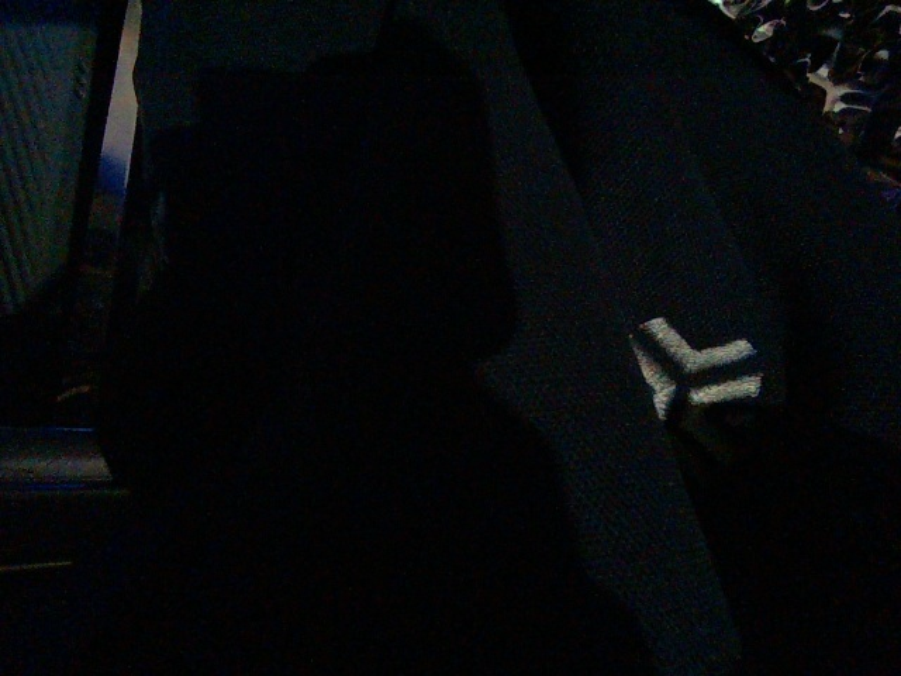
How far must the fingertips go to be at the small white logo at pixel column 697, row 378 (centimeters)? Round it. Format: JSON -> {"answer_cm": 3}
